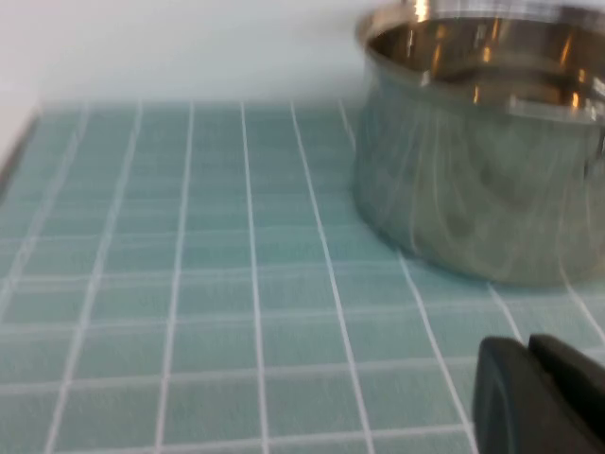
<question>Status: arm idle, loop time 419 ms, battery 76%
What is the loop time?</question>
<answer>The loop time is 419 ms.</answer>
<question>Checking: how far is the surface at column 424, row 326 from my camera right now (inches)? Return JSON.</question>
<answer>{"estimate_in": 12.9}</answer>
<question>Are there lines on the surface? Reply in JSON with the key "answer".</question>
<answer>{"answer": "yes"}</answer>
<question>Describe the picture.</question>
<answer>A shiny metal pot stands on a greenish surface marked with a grid of pale lines, with part of a dark gripper at the lower right.</answer>
<question>From where this photo was taken, how far away is the steel pot at column 483, row 161 (inches)? Return JSON.</question>
<answer>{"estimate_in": 12.1}</answer>
<question>I want the one farther from the camera, the surface at column 245, row 55 or the surface at column 502, row 46. Return JSON.</question>
<answer>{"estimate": "surface at column 245, row 55"}</answer>
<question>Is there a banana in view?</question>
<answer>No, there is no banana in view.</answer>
